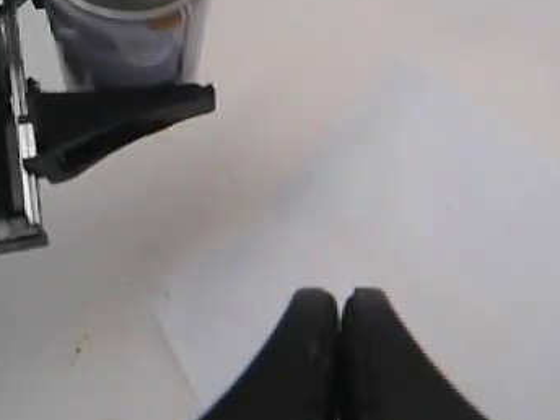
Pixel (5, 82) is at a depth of 34 cm.
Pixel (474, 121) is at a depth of 45 cm.
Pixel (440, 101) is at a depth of 48 cm.
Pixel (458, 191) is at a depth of 43 cm.
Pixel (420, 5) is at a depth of 54 cm.
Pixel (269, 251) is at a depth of 49 cm.
